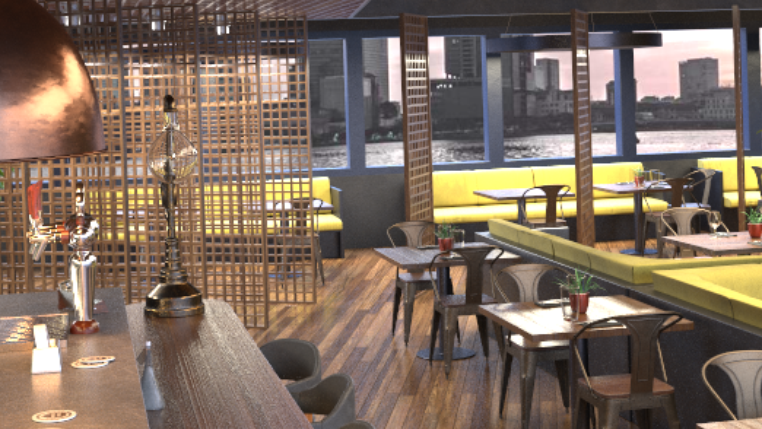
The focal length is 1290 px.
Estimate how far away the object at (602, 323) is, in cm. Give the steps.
Edge pixels: (580, 324), (624, 324)
Actual size ≈ 22.9 cm
Apparent size = 624 − 580 = 44 px
Depth = focal length × actual size ÷ apparent size = 1290 × 22.9 ÷ 44 = 671.4 cm
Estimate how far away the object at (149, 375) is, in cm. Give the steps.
Edge pixels: (146, 341), (160, 410)
Actual size ≈ 21.7 cm
Apparent size = √((160 − 146)² + (410 − 341)²) = 70 px
Depth = focal length × actual size ÷ apparent size = 1290 × 21.7 ÷ 70 = 399.9 cm
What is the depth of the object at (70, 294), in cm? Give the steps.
Edge pixels: (58, 284), (107, 311)
Actual size ≈ 17.1 cm
Apparent size = √((107 − 58)² + (311 − 284)²) = 56 px
Depth = focal length × actual size ÷ apparent size = 1290 × 17.1 ÷ 56 = 393.9 cm
